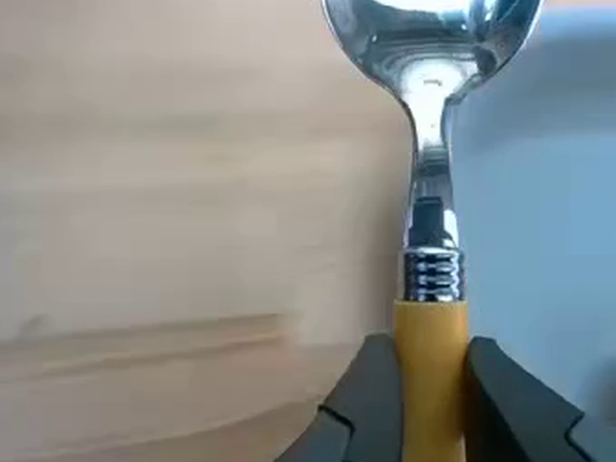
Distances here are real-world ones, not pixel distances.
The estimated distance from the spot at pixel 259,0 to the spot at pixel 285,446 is 13 cm.
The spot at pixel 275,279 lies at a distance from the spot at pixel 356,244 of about 3 cm.
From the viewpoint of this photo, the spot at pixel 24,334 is 17 cm away.
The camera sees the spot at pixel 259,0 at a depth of 19 cm.
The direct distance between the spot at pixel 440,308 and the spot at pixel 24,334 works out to 12 cm.
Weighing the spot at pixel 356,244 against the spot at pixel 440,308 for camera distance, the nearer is the spot at pixel 440,308.
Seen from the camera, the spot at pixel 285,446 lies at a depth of 17 cm.
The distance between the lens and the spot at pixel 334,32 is 11 cm.
